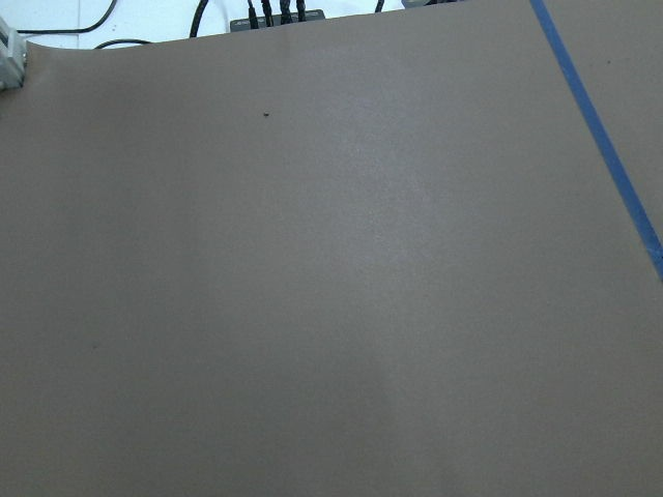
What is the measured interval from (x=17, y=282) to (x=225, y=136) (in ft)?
0.494

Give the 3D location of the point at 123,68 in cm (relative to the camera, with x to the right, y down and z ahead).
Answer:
(-14.8, -12.6, 33.8)

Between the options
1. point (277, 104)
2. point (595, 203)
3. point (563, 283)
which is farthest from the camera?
point (277, 104)

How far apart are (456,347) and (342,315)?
0.065 m

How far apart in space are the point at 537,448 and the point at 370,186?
0.172 metres

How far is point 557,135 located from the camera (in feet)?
1.049

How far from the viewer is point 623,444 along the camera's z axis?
0.242m

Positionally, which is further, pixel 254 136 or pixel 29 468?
pixel 254 136

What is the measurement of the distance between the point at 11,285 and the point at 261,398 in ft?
0.522

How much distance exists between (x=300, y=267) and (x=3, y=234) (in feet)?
0.590

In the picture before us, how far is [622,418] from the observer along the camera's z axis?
0.248 m

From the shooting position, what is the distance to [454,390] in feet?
0.829

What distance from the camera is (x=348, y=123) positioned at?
0.322 meters

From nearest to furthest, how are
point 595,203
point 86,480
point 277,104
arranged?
point 86,480
point 595,203
point 277,104

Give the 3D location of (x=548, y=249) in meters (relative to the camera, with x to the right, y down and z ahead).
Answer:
(0.129, 0.001, 0.286)

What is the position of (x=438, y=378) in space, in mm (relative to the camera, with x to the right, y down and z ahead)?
(56, 70, 255)

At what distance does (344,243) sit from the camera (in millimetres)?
286

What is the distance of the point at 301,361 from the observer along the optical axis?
0.258m

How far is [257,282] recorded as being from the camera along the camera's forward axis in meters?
0.276

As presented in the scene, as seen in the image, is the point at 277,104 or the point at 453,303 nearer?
the point at 453,303

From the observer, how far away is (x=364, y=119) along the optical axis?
32.4 centimetres

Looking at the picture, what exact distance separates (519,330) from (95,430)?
230 mm
